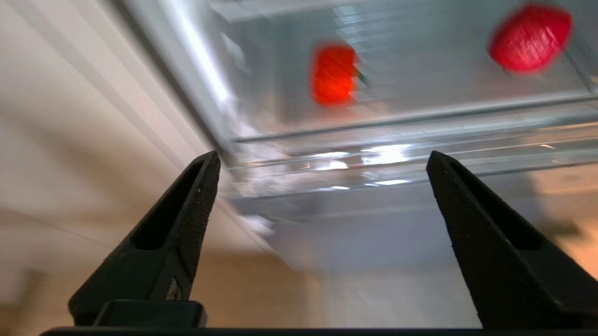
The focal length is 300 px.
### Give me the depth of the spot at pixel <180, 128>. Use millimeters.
Somewhere near 426mm.

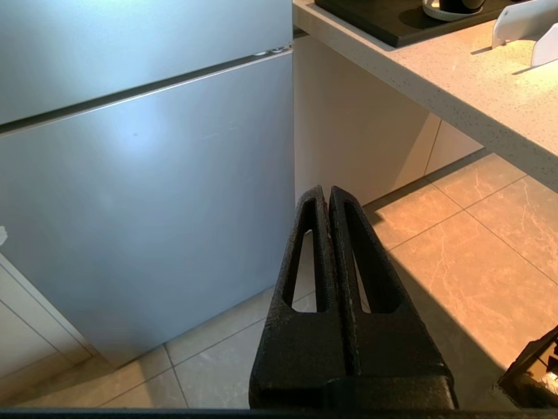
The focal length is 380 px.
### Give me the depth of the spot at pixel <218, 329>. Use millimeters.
Somewhere near 1196mm.

